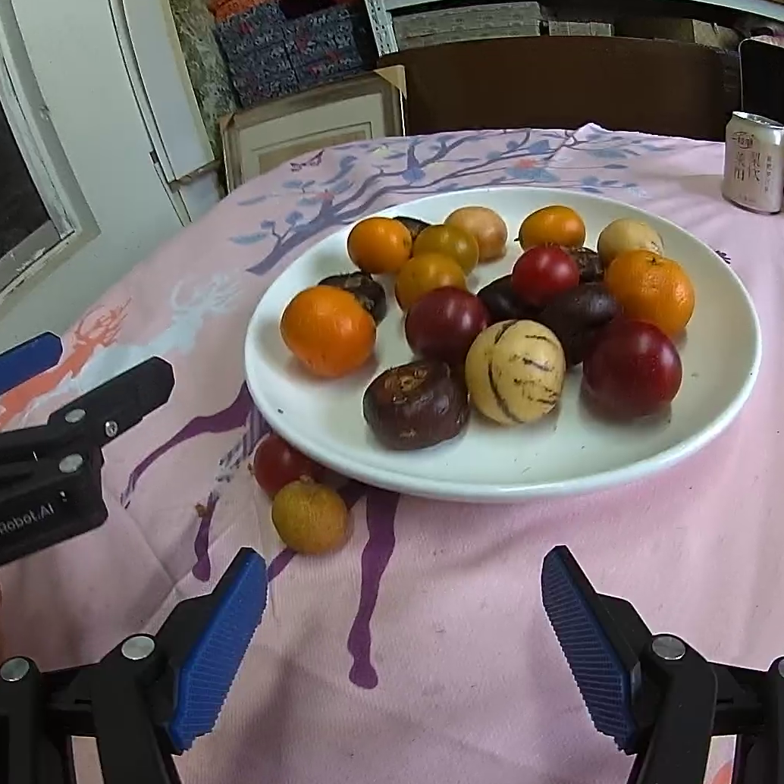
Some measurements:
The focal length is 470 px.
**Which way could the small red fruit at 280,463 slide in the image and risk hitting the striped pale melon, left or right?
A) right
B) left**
A

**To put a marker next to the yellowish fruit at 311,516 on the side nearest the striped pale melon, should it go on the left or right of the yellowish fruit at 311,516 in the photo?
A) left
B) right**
B

